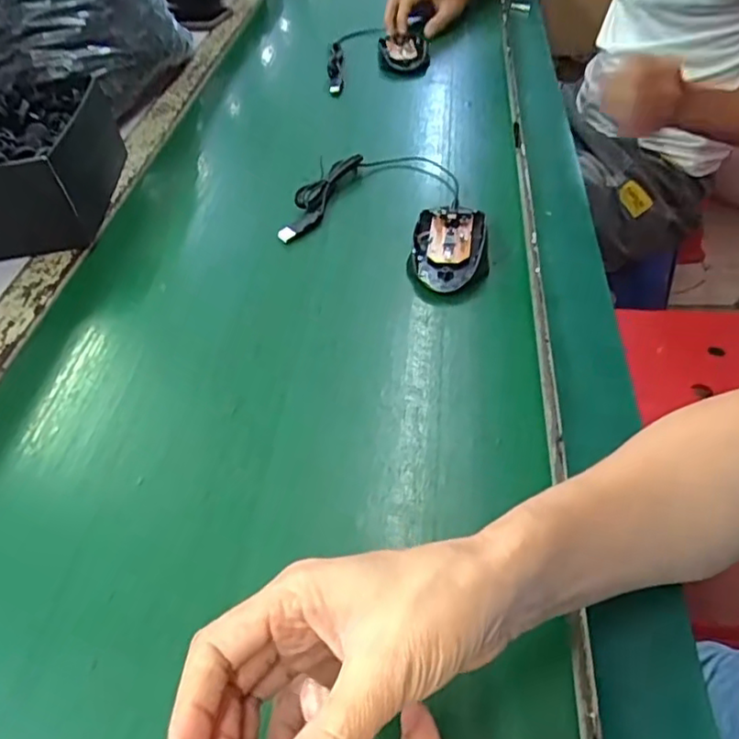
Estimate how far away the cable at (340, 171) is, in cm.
60.9
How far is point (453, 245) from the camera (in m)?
0.526
